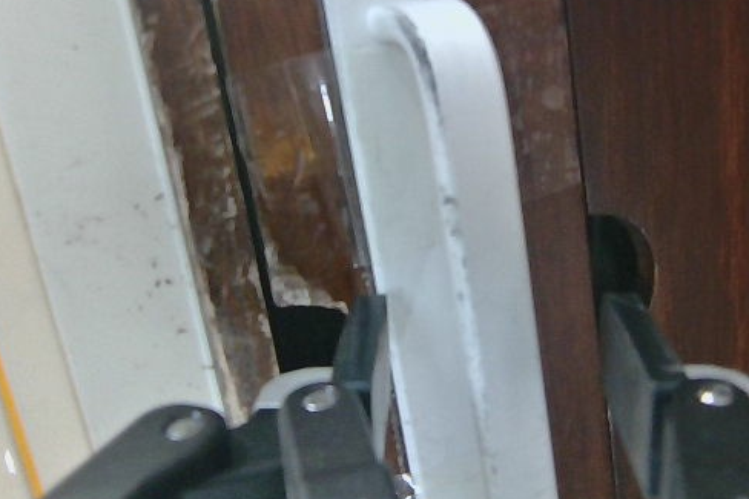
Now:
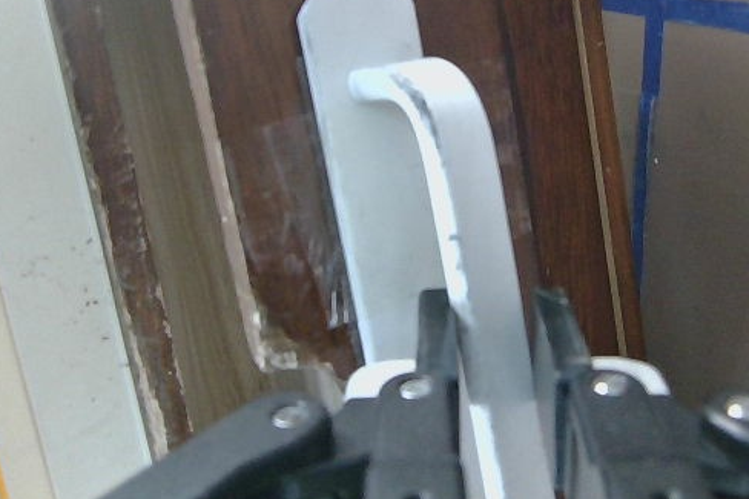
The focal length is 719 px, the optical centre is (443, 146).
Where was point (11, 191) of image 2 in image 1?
[48, 122]
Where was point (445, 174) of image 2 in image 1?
moved
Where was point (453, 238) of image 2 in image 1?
moved
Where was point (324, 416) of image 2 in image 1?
on the gripper
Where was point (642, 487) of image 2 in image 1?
on the gripper
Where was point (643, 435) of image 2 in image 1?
on the gripper
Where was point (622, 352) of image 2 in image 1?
out of view
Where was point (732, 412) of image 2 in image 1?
on the gripper
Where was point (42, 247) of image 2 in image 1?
[93, 205]
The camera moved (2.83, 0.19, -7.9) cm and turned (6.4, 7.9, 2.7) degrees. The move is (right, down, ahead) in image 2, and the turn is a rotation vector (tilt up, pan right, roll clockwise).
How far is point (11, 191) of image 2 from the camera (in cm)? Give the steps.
In image 1: (48, 122)
Lens distortion: small
Corrected for the turn = (48, 122) rotated by (-6.4, -7.9, -2.7) degrees = (-93, 227)
Shift in x = -93 - 11 = -104 px
Pixels from centre = -93 - 443 = -536 px
Depth = (focal length × move right - pixels from centre × move ahead) / shift = (719 × 2.83 - (-536) × (-7.9)) / (-104) = (2034.77 - 4234.4) / (-104) = -2199.63 / (-104) = 21.2 cm
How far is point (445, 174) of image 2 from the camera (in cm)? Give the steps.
In image 1: it moved, so can't triangulate
Estimated depth ≈ 13.5 cm
